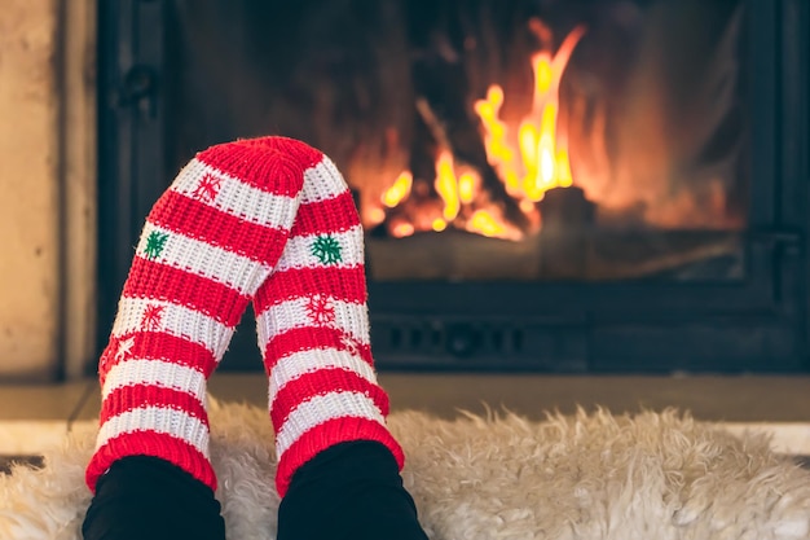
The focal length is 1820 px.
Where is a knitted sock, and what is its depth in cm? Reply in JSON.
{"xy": [193, 298], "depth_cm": 148.3}
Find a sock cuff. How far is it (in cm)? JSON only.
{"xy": [152, 450], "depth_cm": 131.6}
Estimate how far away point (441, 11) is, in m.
1.942
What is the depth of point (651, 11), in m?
1.953
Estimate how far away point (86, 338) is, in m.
1.917
